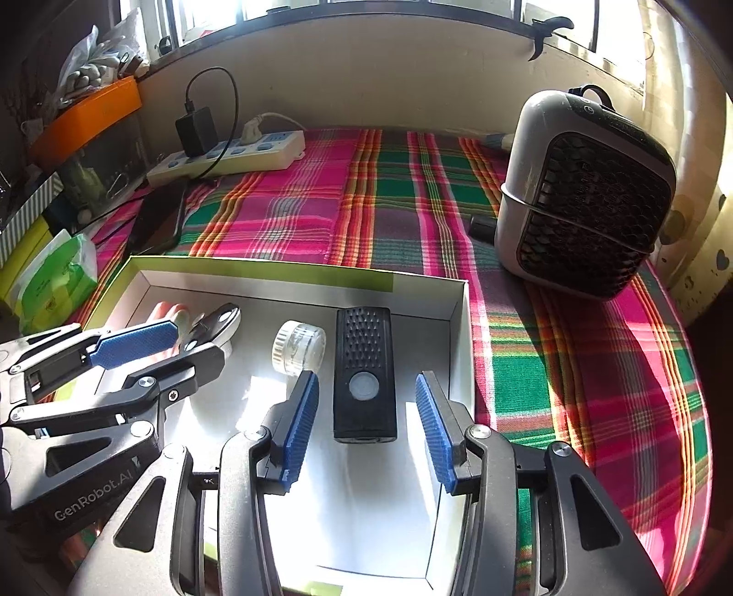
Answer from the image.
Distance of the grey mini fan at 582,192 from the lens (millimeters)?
111 millimeters.
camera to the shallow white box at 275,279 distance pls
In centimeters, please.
15.6 centimeters.
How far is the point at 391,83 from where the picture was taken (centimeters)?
31.2 centimeters.
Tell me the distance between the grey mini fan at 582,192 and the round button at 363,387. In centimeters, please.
15.4 centimeters.
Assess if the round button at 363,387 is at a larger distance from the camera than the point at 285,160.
No.
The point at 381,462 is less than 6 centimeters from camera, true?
No.
